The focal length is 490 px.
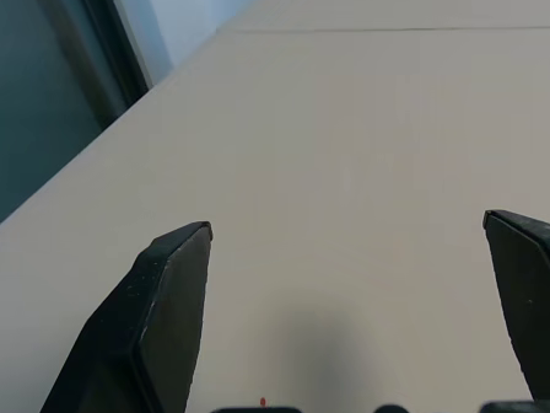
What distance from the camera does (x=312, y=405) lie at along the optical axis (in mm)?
177

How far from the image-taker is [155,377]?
0.086 meters

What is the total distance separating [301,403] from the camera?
0.178 m

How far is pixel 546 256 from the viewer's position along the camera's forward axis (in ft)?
0.299

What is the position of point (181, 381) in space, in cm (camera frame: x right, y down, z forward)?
(-1.8, 3.5, 9.7)

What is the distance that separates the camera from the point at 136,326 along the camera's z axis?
8.5cm

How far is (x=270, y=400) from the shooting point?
181mm

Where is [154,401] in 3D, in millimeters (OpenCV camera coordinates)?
(-21, 34, 86)

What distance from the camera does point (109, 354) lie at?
0.263 feet

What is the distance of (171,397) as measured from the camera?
0.091 m

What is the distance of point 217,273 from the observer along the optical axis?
0.239 meters

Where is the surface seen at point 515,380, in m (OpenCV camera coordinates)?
(0.088, 0.064, 0.170)
